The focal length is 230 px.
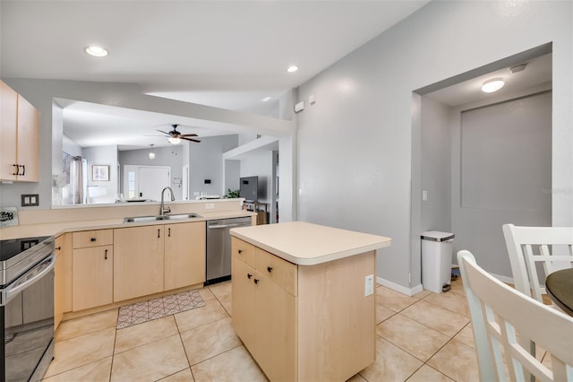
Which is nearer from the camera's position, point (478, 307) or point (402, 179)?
point (478, 307)

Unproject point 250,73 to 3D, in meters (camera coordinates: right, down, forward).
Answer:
(-0.52, -1.67, 3.36)

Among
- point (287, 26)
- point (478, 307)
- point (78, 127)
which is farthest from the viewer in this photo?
point (78, 127)

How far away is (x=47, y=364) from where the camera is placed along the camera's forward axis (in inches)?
61.3

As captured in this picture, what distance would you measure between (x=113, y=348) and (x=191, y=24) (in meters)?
2.75

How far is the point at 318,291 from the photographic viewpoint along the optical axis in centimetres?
123

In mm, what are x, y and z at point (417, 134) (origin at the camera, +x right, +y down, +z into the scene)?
(1459, -632, 2605)

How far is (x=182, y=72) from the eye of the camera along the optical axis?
2957mm

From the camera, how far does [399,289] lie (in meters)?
2.68

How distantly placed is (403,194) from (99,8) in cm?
316

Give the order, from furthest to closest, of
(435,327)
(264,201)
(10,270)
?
1. (264,201)
2. (435,327)
3. (10,270)

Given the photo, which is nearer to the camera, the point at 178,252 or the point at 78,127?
the point at 178,252

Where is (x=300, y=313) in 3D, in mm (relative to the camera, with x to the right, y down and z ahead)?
(70, 613, 1175)

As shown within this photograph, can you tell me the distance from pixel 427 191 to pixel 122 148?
8923 millimetres

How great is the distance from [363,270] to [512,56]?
2044 mm

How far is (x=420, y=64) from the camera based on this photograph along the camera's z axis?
2451mm

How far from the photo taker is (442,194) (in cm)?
320

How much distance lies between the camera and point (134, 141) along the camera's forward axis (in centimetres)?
693

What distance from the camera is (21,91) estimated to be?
7.91 feet

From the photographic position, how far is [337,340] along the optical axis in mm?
1299

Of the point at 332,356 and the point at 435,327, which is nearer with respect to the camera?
the point at 332,356

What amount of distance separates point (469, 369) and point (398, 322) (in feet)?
1.93

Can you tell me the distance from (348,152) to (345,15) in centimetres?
156
